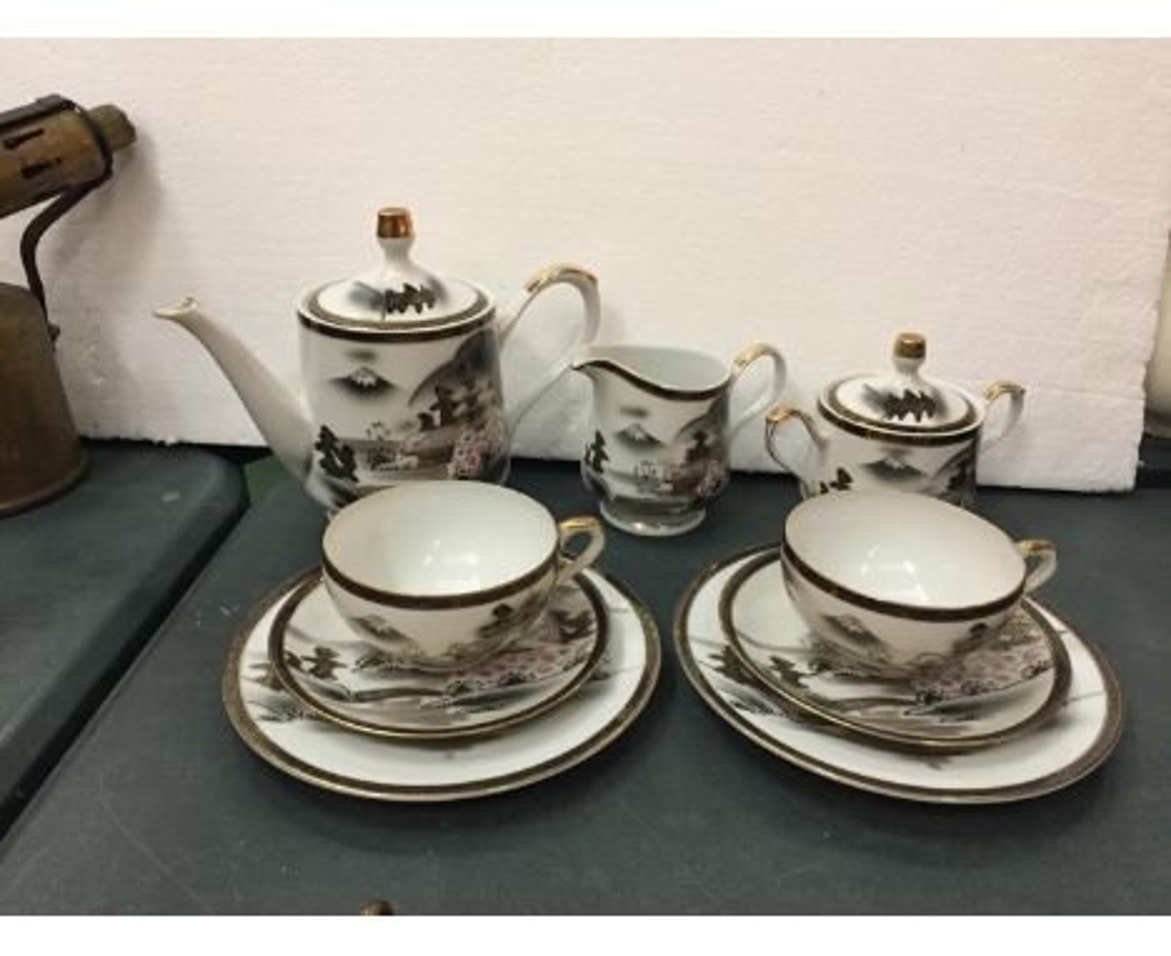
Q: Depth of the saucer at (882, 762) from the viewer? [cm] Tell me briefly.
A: Estimated at 67.3 centimeters.
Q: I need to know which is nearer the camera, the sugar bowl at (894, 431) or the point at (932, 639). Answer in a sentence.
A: The point at (932, 639) is nearer the lens.
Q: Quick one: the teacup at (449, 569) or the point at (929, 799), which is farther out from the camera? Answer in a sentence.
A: The teacup at (449, 569) is farther.
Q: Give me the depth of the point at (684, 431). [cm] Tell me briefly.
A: 82.2 centimeters from the camera.
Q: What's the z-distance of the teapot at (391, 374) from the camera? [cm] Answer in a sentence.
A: That's 79.0 centimeters.
